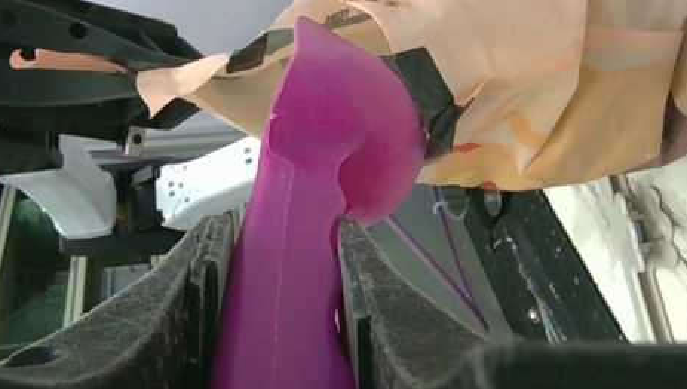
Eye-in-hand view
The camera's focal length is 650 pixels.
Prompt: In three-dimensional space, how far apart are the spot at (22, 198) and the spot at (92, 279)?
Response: Just about 603 mm.

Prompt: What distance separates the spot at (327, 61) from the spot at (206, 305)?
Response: About 98 mm apart.

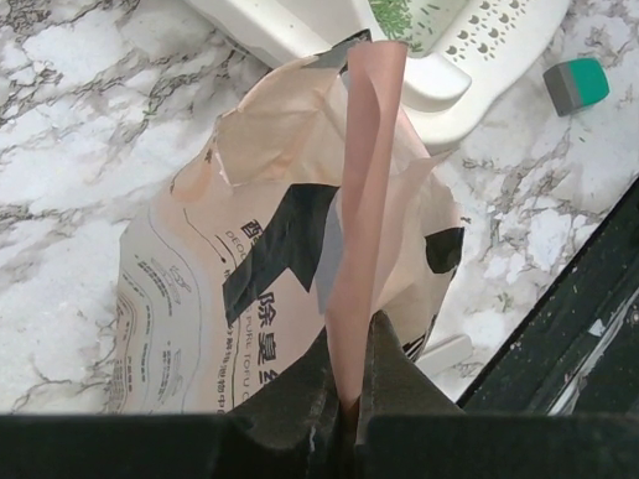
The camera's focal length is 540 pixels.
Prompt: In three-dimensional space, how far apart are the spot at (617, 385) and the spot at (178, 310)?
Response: Just about 386 mm.

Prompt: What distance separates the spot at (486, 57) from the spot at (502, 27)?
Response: About 28 mm apart.

